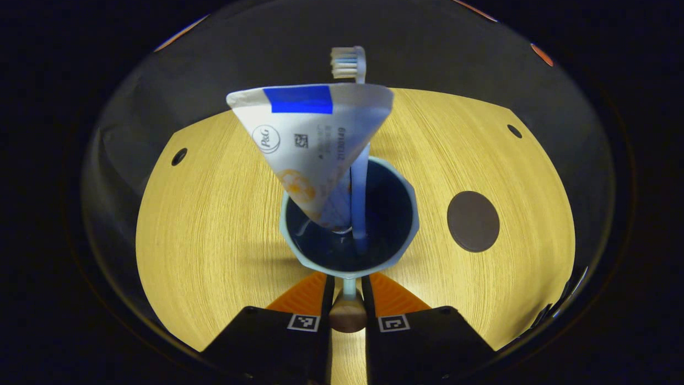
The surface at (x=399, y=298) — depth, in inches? 3 inches
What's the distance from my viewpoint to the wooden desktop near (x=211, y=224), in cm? 24 centimeters
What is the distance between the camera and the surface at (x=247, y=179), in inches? 11 inches
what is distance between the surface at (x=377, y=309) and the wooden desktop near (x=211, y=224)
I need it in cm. 29 centimeters
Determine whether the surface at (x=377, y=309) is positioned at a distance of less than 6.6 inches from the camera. Yep
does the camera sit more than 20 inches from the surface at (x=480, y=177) Nope
